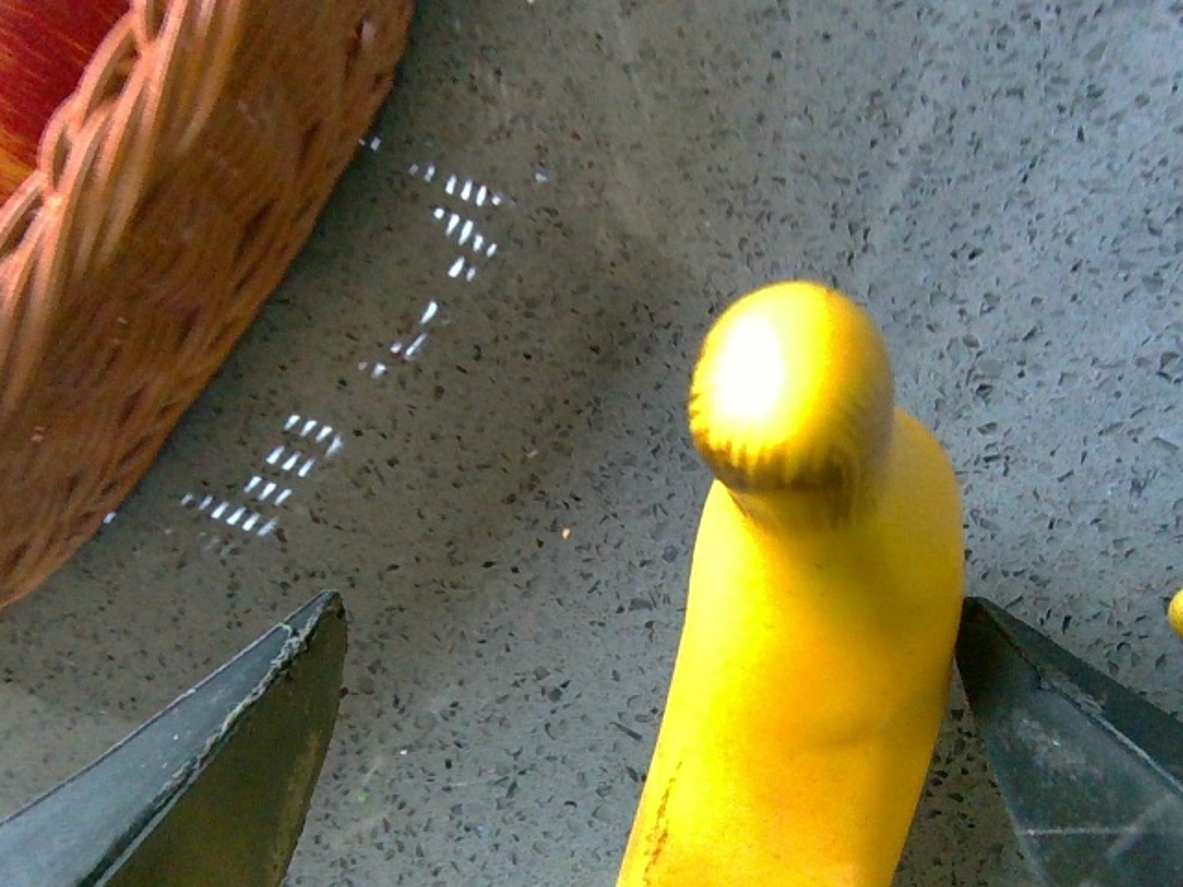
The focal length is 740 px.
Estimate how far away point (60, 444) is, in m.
0.142
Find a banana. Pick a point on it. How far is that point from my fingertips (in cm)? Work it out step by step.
Where the fingertips would meet: pixel (649, 617), depth ~ 10.0 cm
Banana: pixel (814, 629), depth ~ 7.9 cm
Forward = object depth - fingertip depth = 7.9 - 10.0 = -2.1 cm
Right of the fingertips ~ 1.6 cm
Down from the fingertips ~ -0.3 cm
Straight-line distance = sqrt(forward**2 + right**2 + down**2) = sqrt((-2.1)**2 + 1.6**2 + (-0.3)**2) = 2.7 cm
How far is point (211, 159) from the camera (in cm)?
12.5
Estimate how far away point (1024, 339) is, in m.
0.132
